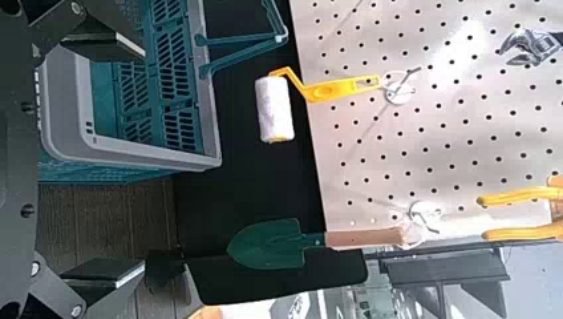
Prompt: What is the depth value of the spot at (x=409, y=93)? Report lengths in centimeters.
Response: 41.3 cm

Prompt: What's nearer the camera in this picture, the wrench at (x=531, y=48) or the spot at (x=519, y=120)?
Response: The wrench at (x=531, y=48)

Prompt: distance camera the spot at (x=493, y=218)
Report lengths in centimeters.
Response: 37.7 cm

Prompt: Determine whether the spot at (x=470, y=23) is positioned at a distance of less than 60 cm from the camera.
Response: Yes

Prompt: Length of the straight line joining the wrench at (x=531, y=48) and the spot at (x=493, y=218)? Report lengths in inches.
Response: 8.3 in

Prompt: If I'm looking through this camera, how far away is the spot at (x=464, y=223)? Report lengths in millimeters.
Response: 385 mm

